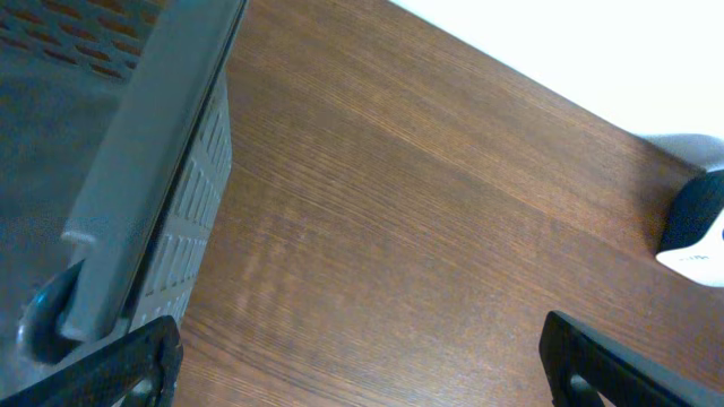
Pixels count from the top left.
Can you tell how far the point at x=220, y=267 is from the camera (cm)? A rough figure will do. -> about 35 cm
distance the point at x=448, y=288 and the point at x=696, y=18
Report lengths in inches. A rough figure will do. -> about 13 in
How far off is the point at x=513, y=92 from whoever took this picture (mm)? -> about 439 mm
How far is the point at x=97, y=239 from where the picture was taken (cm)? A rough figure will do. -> about 11 cm
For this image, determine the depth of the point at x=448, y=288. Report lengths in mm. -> about 387 mm
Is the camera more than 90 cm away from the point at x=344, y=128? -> no
